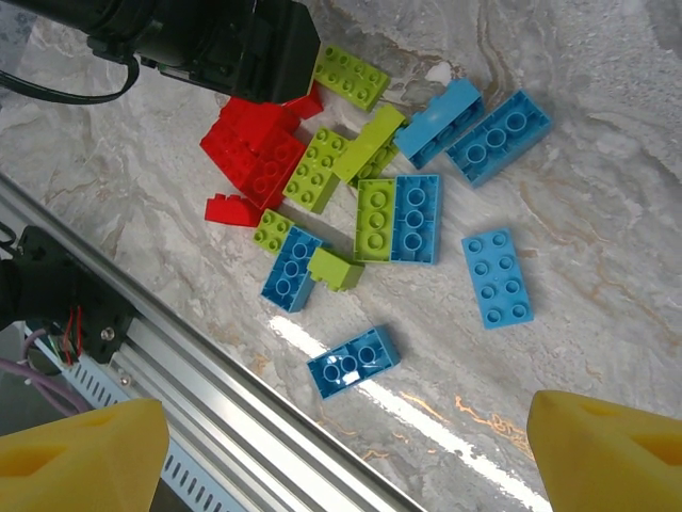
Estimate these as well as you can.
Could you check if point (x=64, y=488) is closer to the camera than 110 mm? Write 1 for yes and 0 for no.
1
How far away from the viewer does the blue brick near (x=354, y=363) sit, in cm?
31.7 cm
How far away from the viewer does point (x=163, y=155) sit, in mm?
425 mm
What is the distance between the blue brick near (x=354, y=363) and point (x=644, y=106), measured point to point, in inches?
10.4 in
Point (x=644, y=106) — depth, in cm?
26.6 cm
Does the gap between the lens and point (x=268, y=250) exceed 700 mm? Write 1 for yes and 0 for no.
0
